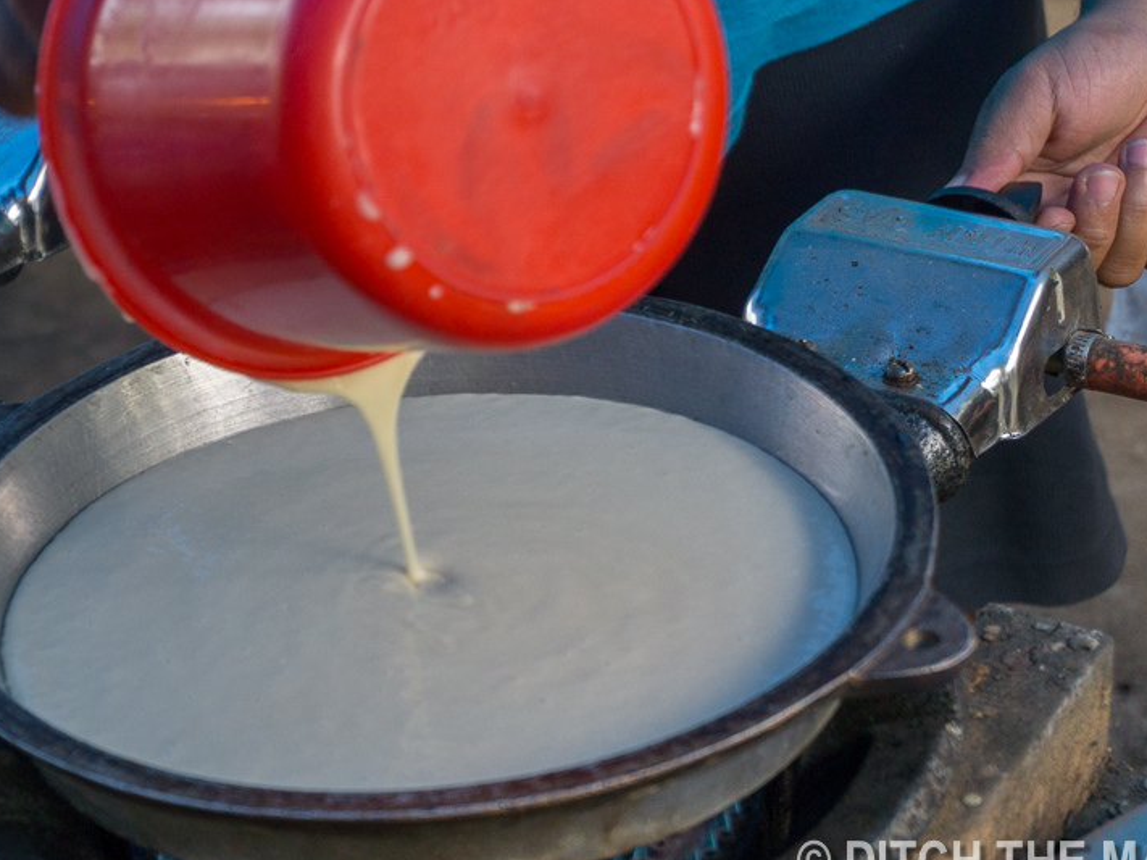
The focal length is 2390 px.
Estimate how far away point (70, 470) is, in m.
0.763
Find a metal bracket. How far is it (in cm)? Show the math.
Location: (934, 307)
Edges: (770, 258), (1094, 328)
Span in pixels = √((1094 − 770)² + (328 − 258)²) = 331 px
True span ≈ 10.5 cm
Distance from the camera = focal length × true span ÷ span in pixels = 2390 × 10.5 ÷ 331 = 75.8 cm
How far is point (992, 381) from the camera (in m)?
0.729
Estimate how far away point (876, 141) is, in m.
0.976
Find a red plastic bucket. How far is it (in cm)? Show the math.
Location: (378, 94)
Edges: (39, 100), (723, 89)
Span in pixels = √((723 − 39)² + (100 − 89)²) = 684 px
True span ≈ 15.9 cm
Distance from the camera = focal length × true span ÷ span in pixels = 2390 × 15.9 ÷ 684 = 55.6 cm
